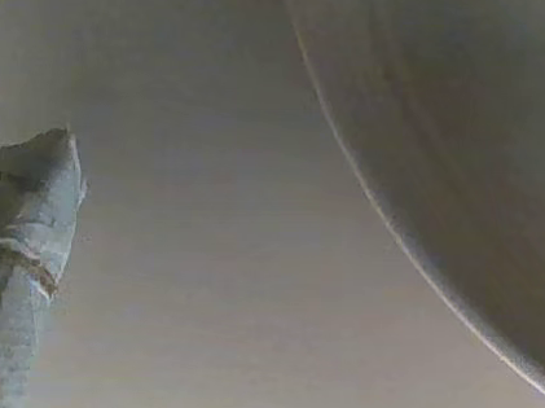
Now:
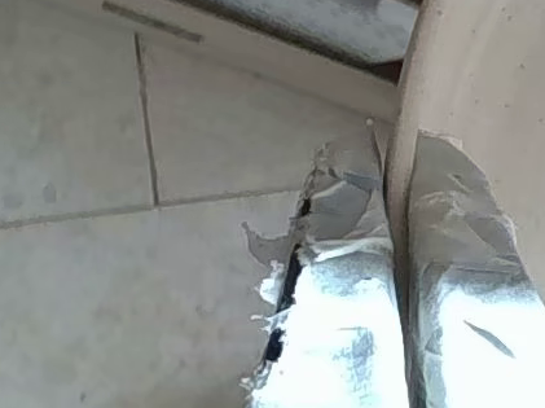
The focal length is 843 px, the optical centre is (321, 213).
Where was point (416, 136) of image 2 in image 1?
moved
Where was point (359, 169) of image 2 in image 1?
moved
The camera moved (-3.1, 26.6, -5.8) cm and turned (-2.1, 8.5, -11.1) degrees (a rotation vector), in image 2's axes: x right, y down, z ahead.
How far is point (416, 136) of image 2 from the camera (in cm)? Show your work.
Match in image 1: it moved, so can't triangulate
Depth by eye ≈ 11.9 cm
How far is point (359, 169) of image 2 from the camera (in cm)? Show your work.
Match in image 1: it moved, so can't triangulate
Depth by eye ≈ 11.3 cm
